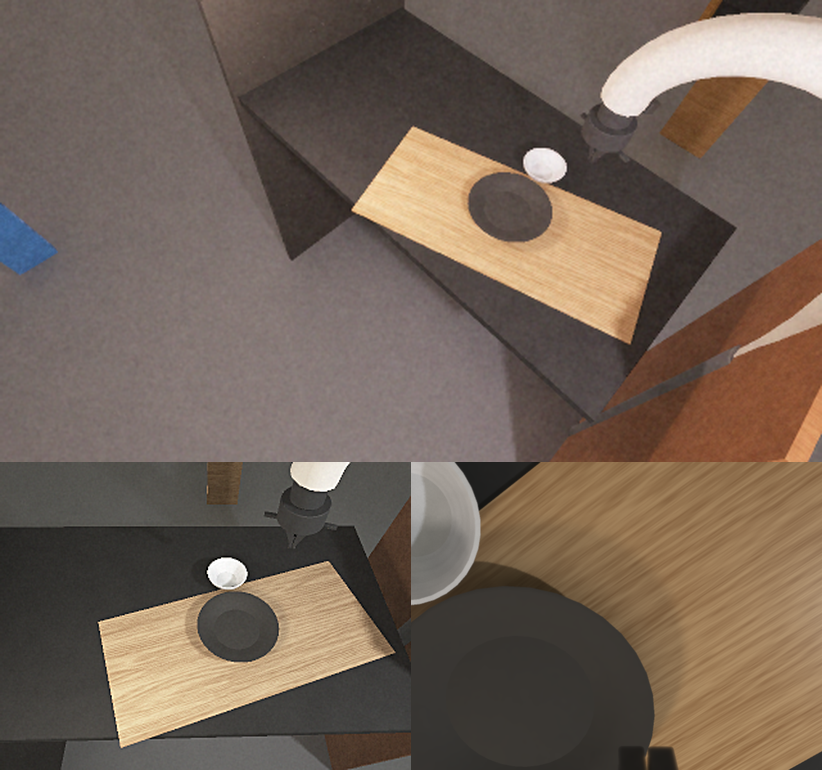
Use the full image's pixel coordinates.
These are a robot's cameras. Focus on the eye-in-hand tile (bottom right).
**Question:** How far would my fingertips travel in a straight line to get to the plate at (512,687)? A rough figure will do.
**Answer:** roughly 22 cm

